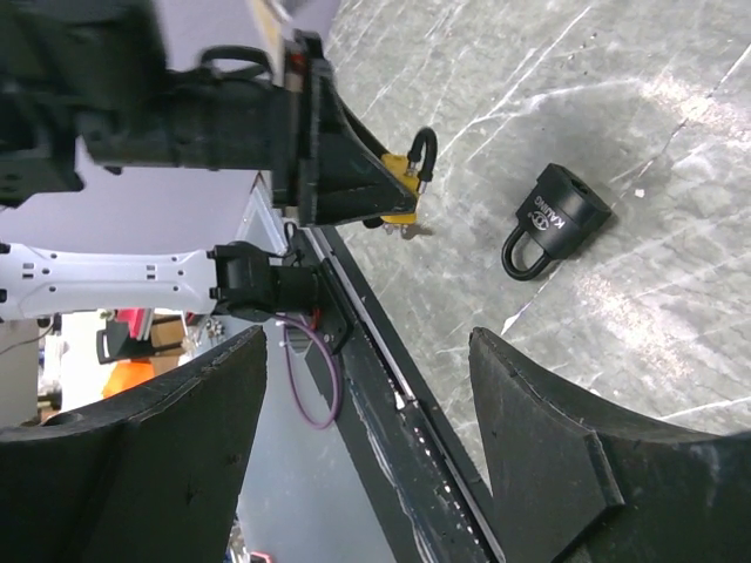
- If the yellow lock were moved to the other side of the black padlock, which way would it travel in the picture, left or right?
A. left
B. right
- B.
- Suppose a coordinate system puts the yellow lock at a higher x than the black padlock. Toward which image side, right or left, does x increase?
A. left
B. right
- A.
